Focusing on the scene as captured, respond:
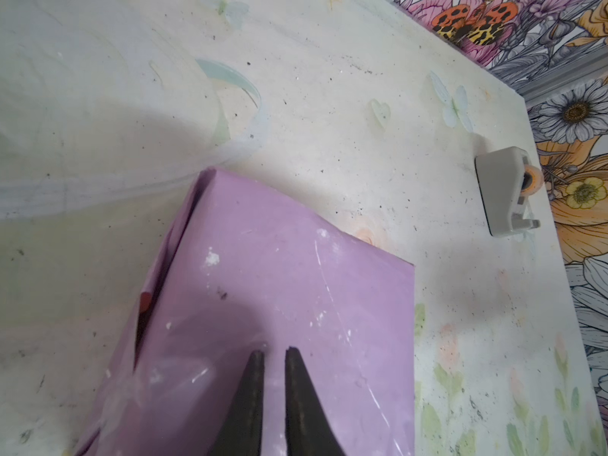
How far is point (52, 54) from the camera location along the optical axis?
0.13m

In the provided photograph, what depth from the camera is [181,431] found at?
0.261 feet

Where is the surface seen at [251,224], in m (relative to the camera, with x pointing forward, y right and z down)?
(0.105, -0.023, -0.002)

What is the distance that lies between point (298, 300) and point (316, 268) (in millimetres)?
17

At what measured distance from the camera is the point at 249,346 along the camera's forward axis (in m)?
0.10

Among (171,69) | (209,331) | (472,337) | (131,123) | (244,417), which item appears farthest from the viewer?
(472,337)

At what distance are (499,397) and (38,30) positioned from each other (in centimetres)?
54.2

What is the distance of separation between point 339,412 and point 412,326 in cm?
6.4

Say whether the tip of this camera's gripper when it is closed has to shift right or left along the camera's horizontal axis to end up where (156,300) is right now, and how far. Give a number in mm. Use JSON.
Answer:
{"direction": "left", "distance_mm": 42}

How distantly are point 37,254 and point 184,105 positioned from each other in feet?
0.40

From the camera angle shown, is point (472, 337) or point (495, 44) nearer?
point (472, 337)

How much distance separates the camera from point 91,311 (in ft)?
0.42

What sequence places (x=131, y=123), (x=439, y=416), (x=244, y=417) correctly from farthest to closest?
(x=439, y=416) → (x=131, y=123) → (x=244, y=417)

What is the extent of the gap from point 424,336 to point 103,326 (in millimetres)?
286

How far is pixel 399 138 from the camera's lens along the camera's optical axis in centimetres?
32.2

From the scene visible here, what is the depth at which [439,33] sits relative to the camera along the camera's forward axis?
0.48 meters

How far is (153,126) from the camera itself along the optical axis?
0.16 meters

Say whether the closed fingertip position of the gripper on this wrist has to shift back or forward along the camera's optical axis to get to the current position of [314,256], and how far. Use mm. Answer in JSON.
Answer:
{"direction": "forward", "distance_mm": 27}

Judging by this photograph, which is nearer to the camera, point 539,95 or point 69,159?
point 69,159

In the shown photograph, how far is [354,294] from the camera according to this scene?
13.2 cm

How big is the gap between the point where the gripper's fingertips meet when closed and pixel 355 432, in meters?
0.05

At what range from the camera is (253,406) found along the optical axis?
68 mm

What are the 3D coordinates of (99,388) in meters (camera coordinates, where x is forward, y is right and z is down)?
(0.118, -0.100, 0.074)

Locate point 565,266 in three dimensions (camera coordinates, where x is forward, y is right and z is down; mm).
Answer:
(639, 573, 78)

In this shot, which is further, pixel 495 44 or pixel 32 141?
pixel 495 44

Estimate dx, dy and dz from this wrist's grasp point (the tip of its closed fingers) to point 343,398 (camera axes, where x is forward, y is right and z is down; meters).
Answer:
(0.021, 0.028, 0.021)

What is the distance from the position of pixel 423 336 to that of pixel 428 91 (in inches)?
12.23
